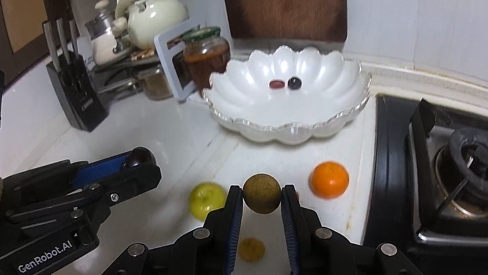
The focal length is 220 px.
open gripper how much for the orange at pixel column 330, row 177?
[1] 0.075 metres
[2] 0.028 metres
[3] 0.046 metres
[3] 0.046 metres
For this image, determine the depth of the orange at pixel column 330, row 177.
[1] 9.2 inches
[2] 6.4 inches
[1] 9.2 inches
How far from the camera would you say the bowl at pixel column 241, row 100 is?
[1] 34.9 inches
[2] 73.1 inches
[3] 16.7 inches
[3] 16.7 inches
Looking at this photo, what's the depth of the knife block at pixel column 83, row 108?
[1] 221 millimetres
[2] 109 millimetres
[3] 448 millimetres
[3] 448 millimetres
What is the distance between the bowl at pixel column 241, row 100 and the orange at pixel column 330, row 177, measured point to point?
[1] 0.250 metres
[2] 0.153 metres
[1] 0.250 metres
